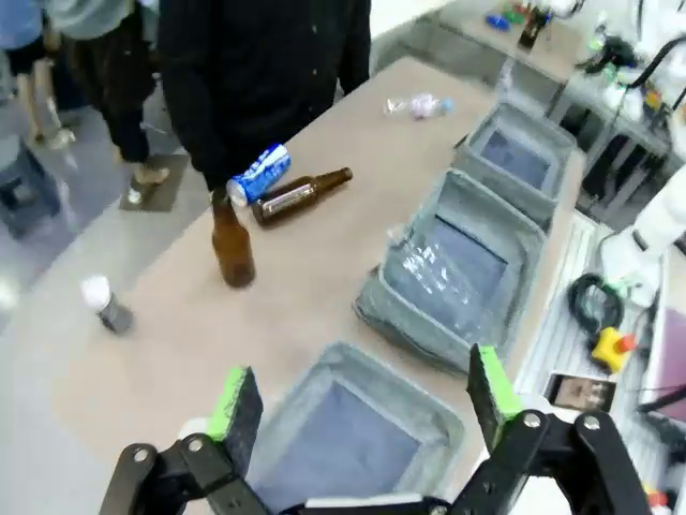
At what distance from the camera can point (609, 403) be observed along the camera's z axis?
0.57 metres

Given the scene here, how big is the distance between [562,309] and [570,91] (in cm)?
127.8

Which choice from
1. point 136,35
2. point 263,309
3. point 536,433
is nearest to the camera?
point 536,433

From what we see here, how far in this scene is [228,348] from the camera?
0.55 meters

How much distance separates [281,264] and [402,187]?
0.29 meters

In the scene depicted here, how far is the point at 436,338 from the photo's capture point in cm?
50.0

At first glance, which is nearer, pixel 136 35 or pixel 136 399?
pixel 136 399

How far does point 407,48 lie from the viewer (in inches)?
107.69

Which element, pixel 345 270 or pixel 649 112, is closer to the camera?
pixel 345 270

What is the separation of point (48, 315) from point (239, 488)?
1809 millimetres

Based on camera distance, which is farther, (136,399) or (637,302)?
(637,302)

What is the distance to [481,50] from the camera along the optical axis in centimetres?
287.0

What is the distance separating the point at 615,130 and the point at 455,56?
67.77 inches

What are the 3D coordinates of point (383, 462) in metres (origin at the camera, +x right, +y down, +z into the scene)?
(0.053, 0.271, 0.481)

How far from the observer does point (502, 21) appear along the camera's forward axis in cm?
165.3

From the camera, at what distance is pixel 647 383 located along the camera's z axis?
648 mm

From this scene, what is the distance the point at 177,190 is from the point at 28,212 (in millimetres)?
889

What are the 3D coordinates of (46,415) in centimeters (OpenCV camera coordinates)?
(-118.0, 60.2, 112.8)

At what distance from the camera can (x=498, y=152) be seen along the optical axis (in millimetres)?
832

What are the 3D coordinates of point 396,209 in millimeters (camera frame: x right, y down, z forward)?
(96, -100, 711)

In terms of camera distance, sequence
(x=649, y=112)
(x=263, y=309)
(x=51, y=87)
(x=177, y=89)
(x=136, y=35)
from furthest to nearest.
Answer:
(x=51, y=87) → (x=649, y=112) → (x=136, y=35) → (x=177, y=89) → (x=263, y=309)

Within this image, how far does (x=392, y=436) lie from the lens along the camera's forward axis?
1.642ft

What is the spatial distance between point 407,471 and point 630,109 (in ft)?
6.14
